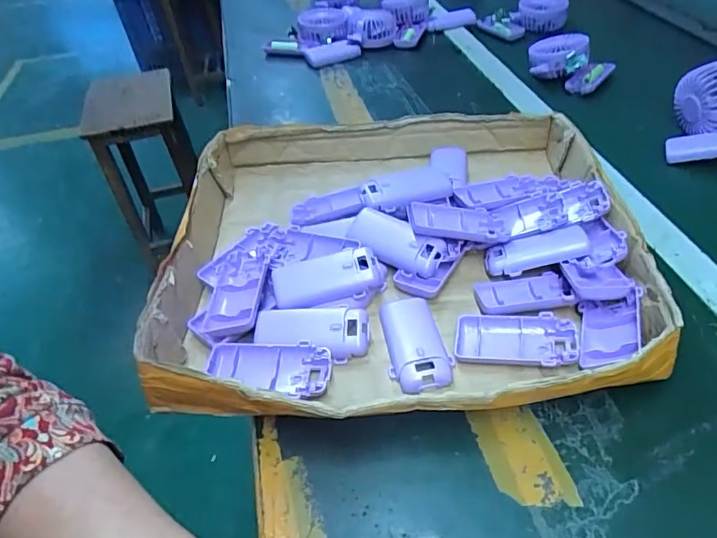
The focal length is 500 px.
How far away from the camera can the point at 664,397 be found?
14.44 inches

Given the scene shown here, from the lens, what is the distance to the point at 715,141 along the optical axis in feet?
1.866

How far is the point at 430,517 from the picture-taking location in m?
0.328

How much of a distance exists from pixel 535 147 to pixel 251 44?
61.4 centimetres

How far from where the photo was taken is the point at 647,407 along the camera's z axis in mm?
364

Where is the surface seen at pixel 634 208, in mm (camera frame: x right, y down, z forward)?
(304, -66, 530)

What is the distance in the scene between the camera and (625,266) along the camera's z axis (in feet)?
1.386

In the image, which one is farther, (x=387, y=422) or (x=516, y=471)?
(x=387, y=422)

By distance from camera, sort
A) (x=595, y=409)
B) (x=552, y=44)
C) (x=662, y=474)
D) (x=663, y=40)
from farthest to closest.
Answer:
1. (x=663, y=40)
2. (x=552, y=44)
3. (x=595, y=409)
4. (x=662, y=474)

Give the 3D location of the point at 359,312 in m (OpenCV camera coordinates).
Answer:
(0.002, 0.036, 0.423)

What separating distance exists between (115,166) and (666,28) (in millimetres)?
1397

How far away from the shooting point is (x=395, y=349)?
16.02 inches

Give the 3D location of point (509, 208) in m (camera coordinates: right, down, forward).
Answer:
(0.154, -0.061, 0.500)

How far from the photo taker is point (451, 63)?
33.85 inches

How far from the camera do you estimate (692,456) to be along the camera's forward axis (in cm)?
33.5

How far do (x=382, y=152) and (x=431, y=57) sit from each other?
1.253 feet

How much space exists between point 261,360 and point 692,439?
12.90 inches

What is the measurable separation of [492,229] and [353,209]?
0.144m

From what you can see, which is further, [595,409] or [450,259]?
[450,259]

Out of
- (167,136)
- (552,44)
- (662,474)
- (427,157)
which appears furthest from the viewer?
(167,136)

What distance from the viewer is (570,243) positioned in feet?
1.450

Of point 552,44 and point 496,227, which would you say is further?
point 552,44

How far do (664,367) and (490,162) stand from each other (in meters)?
0.337
